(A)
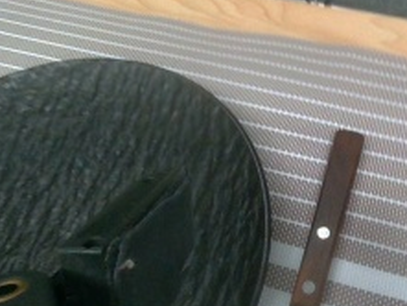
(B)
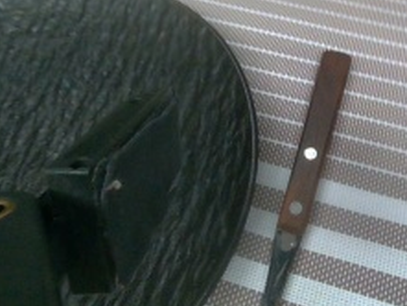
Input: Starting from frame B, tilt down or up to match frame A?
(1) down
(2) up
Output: 2
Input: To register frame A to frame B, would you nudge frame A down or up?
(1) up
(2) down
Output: 1
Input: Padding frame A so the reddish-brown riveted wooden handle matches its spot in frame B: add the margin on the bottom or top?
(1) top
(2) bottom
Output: 2
